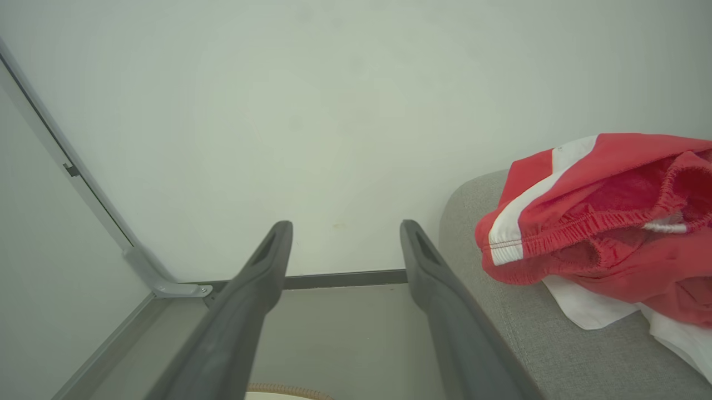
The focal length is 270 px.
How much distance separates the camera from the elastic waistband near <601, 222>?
18.2cm.
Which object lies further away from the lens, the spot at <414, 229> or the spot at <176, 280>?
The spot at <176, 280>.
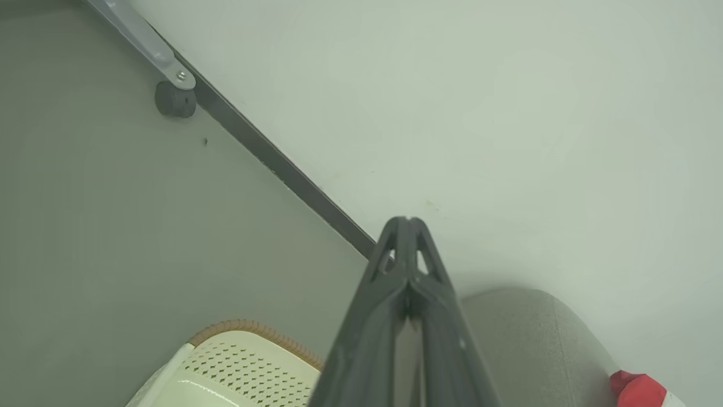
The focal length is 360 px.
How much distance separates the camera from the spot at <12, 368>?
35.7cm.
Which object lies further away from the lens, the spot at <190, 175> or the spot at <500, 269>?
The spot at <500, 269>.
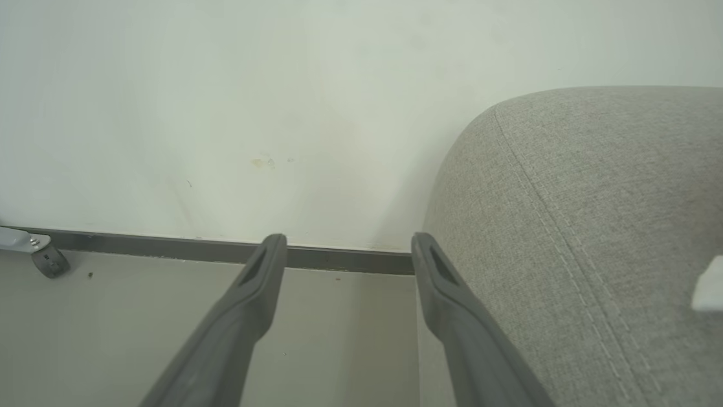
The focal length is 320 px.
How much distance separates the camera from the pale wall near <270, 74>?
38.0cm.
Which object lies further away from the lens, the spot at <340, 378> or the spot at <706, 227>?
The spot at <340, 378>.
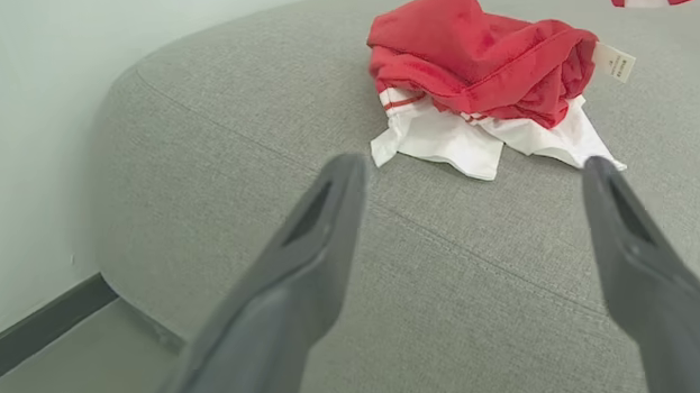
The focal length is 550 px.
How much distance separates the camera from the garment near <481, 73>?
35.7cm.
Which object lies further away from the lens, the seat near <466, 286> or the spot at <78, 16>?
The spot at <78, 16>.
